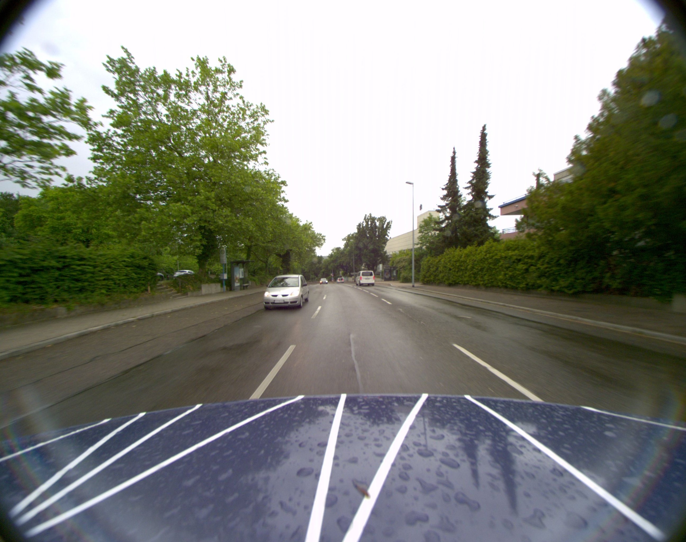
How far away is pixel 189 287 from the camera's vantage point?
51.4 feet

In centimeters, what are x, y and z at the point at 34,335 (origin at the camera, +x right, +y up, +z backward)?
(-814, -163, -633)

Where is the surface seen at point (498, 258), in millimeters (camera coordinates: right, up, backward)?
(9423, 900, -14725)

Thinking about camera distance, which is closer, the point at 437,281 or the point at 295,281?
the point at 295,281

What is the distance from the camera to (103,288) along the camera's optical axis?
990cm

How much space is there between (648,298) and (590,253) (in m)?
2.17

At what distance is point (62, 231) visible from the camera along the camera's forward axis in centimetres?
2247

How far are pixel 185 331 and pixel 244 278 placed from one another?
58.7 feet

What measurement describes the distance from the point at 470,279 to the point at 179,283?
19988 mm

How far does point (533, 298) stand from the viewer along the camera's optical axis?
12.1 metres

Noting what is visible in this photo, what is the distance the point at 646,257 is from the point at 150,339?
1492 cm

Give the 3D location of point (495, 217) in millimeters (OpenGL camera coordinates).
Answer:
(13901, 5190, -22154)

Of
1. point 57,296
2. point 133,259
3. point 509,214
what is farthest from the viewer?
point 509,214

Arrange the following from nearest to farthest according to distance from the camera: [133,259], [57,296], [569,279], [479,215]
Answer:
[57,296] < [569,279] < [133,259] < [479,215]

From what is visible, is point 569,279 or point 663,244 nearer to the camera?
point 663,244

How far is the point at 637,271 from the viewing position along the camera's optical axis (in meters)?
8.06

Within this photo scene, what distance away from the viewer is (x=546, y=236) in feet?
31.7

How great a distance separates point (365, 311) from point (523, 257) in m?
9.43

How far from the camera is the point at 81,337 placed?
21.0 ft

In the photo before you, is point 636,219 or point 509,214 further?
point 509,214

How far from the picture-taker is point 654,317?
722 cm

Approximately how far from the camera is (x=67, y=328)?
23.5ft

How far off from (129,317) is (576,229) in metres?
15.7
